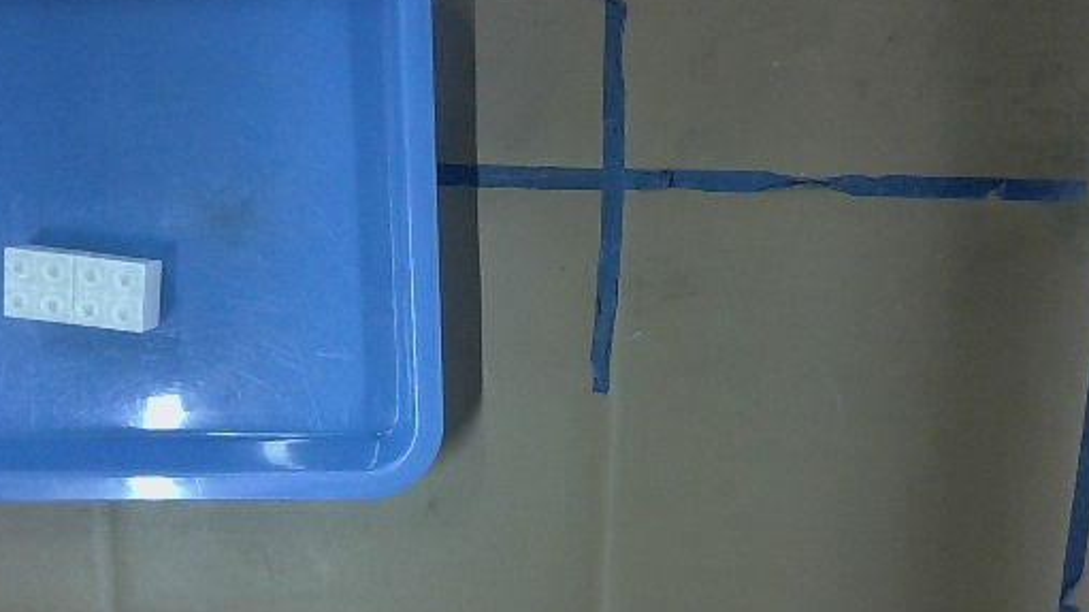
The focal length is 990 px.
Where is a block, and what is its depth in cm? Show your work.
Position in the image: (69, 286)
Edge pixels: (4, 279), (158, 297)
Size in the image = √((158 − 4)² + (297 − 279)²) = 155 px
True size ≈ 6.9 cm
Distance from the camera = focal length × true size ÷ size in the image = 990 × 6.9 ÷ 155 = 44.1 cm
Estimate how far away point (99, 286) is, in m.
0.450
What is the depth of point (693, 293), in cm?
46.8
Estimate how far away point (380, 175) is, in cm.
45.8
